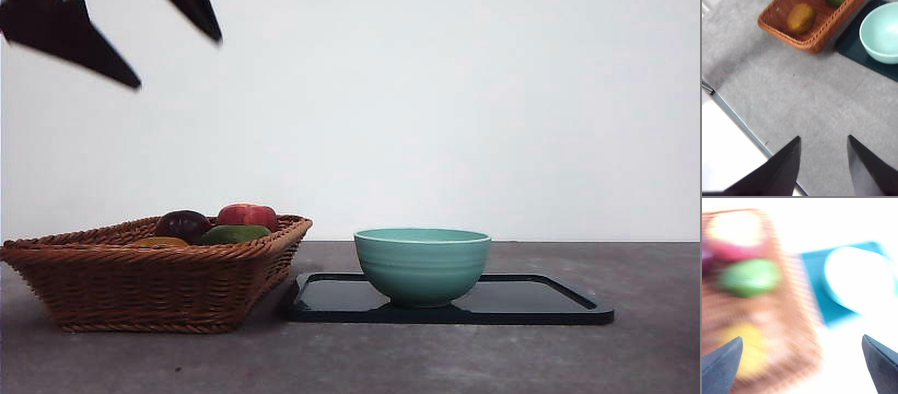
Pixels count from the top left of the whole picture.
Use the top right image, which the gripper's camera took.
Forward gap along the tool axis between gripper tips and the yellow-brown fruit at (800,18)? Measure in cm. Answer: It's 34.2 cm.
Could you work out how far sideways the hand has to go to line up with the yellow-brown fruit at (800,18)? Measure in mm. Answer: 50 mm to the left.
